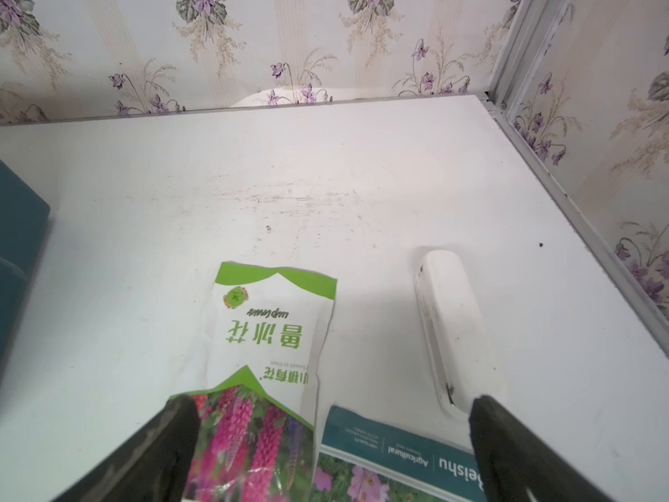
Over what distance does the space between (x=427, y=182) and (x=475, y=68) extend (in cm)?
26.4

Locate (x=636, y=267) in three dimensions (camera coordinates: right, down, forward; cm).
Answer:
(31.6, 1.6, 30.4)

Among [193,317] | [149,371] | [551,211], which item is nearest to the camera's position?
[149,371]

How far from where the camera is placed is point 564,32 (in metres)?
0.370

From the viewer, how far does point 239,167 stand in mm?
330

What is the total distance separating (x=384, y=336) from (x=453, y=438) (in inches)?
2.83

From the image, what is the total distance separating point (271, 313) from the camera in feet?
0.738

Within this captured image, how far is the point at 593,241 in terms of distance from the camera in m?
0.334

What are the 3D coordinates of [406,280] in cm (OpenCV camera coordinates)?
(6.2, 2.4, 24.7)

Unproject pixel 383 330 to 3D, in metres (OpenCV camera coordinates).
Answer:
(0.038, 0.058, 0.221)

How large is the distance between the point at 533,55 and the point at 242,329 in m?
0.513

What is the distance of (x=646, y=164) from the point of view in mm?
291

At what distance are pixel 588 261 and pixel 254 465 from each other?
0.314 metres

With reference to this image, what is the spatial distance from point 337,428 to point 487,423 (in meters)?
0.120

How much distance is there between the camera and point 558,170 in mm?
392

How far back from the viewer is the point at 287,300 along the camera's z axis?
0.231m

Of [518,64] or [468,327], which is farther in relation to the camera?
[518,64]

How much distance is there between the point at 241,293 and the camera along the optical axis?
0.774 feet

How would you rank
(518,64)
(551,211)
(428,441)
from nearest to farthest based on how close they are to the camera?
1. (428,441)
2. (551,211)
3. (518,64)

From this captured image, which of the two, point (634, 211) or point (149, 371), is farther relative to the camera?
point (634, 211)

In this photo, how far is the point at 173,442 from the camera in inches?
3.17

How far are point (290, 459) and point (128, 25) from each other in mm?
502
